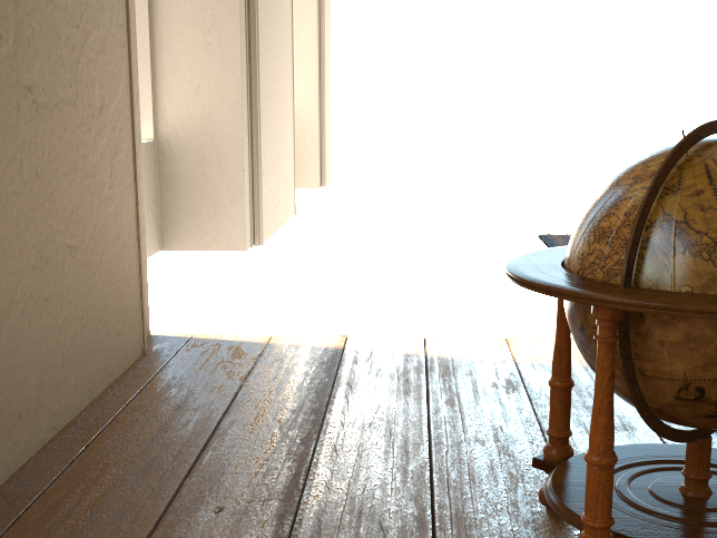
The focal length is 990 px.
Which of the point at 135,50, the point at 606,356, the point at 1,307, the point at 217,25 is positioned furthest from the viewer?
the point at 217,25

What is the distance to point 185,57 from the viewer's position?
32.9 ft

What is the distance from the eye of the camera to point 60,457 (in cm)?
423

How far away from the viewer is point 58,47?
4598 mm

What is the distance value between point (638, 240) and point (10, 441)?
2.66 metres

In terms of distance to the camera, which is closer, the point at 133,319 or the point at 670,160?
the point at 670,160

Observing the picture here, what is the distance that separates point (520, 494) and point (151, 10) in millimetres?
7541

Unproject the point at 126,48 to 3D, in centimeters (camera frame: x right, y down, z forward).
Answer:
(-132, -126, 568)

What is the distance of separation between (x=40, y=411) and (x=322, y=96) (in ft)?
47.2

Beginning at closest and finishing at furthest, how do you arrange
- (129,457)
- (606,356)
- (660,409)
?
(606,356)
(660,409)
(129,457)

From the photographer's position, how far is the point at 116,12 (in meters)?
5.50

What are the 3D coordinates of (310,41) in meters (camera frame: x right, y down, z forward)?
(-0.86, -4.01, 17.65)

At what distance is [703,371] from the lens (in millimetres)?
2753

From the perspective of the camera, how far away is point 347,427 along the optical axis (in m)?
4.63

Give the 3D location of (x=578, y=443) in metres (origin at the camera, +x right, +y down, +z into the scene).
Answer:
(0.98, 0.78, 4.39)

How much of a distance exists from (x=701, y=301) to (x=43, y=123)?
3.03 m

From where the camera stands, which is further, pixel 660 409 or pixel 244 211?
pixel 244 211

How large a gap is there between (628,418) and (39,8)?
3304mm

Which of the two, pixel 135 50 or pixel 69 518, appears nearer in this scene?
pixel 69 518

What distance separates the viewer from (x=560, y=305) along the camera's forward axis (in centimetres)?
353

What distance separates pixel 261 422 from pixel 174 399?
62cm

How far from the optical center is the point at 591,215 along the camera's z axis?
119 inches

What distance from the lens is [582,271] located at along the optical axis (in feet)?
9.76
